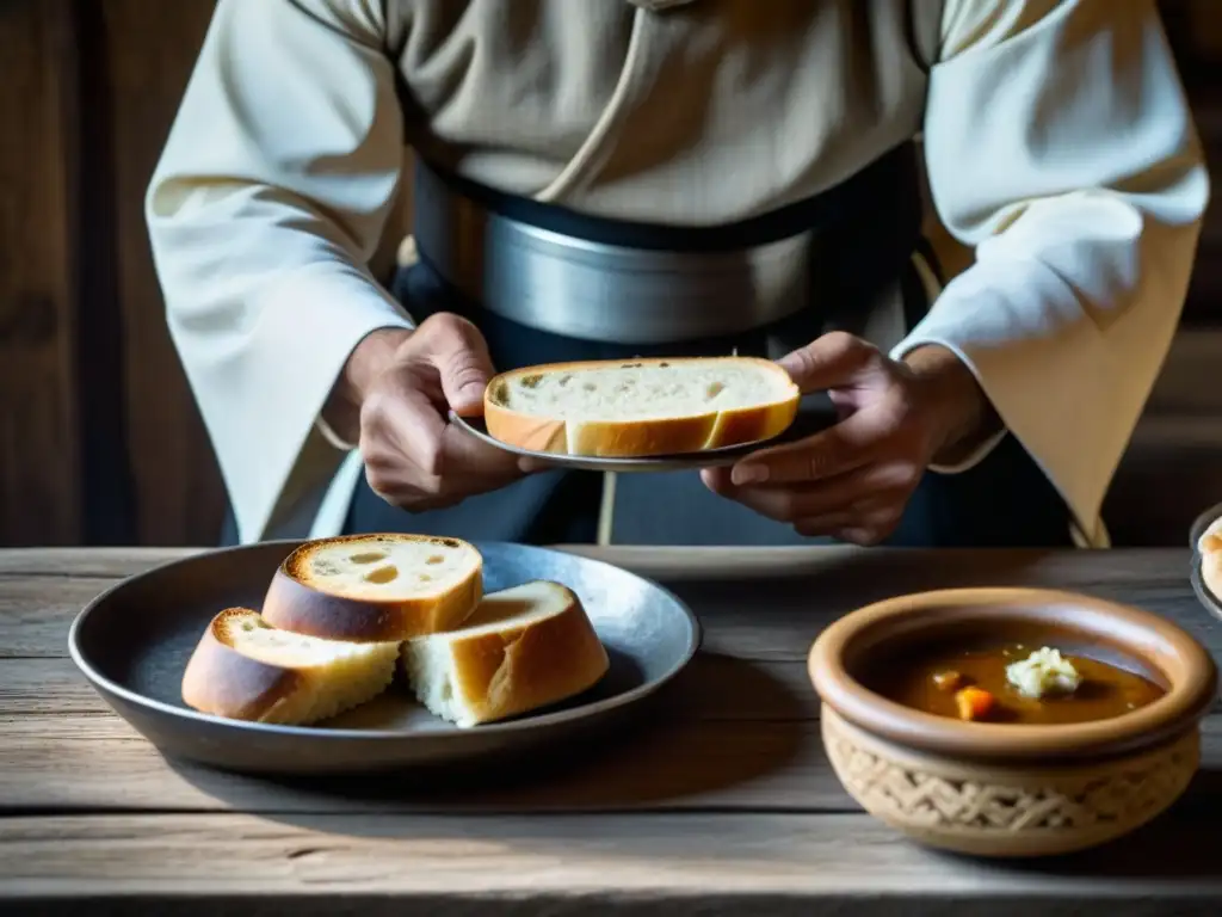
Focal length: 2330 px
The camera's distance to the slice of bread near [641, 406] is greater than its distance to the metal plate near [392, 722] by 0.20 m.
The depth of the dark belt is 1.45 m.
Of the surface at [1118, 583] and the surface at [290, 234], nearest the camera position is the surface at [1118, 583].
